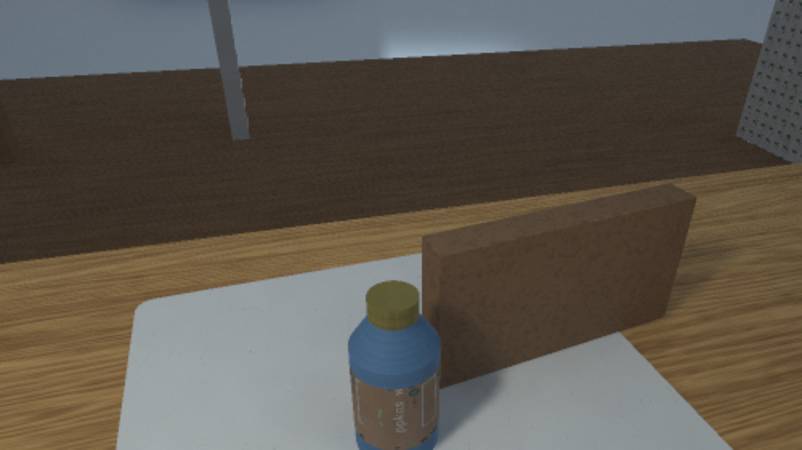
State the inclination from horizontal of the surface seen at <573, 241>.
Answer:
Approx. 90 degrees
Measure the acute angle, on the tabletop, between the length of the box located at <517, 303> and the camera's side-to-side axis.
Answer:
Approx. 22 degrees
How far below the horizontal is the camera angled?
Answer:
Approx. 29 degrees
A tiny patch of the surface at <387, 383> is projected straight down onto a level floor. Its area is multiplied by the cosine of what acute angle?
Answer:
Approx. 90 degrees
